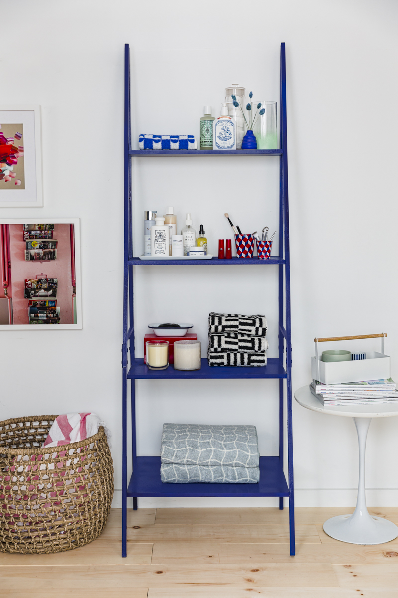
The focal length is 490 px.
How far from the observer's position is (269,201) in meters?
2.27

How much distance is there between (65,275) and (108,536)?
1173 millimetres

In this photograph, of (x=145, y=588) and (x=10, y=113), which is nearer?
(x=145, y=588)

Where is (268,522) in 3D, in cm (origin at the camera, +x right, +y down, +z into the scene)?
(32, 101, 224)

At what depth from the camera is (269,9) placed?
2.19 m

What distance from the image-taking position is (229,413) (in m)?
2.36

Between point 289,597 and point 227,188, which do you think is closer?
point 289,597

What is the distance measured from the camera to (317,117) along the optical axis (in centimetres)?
224

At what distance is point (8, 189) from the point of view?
7.42ft

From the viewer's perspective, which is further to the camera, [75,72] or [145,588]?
[75,72]

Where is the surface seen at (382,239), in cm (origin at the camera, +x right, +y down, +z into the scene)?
(85, -28, 229)

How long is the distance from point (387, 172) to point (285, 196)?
57 cm

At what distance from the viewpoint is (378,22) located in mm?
2199

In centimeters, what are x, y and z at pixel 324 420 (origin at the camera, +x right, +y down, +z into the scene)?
(60, 58, 237)

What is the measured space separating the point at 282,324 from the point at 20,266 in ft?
4.08

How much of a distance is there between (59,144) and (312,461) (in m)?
1.90

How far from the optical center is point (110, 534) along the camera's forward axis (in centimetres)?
215

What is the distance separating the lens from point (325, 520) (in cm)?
225

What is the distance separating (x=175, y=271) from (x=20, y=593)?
140 cm

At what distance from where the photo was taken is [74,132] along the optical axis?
2252 mm

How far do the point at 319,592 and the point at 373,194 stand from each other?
5.42 ft
